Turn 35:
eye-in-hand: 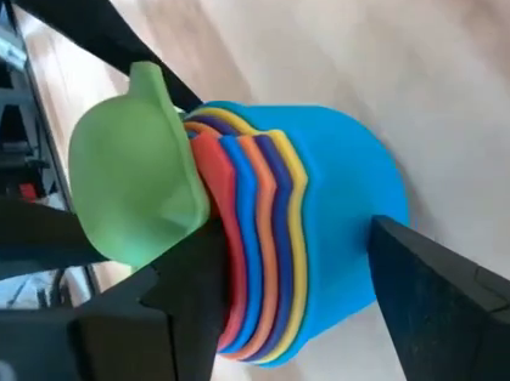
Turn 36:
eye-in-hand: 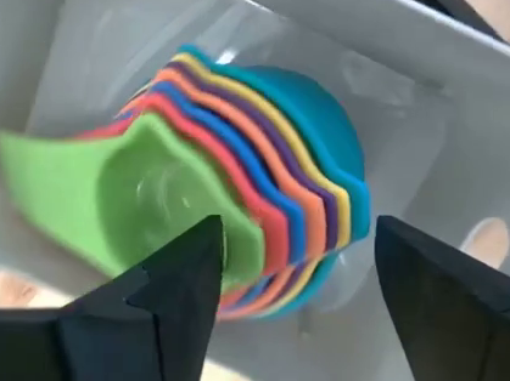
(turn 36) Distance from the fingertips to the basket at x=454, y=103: 11 centimeters.
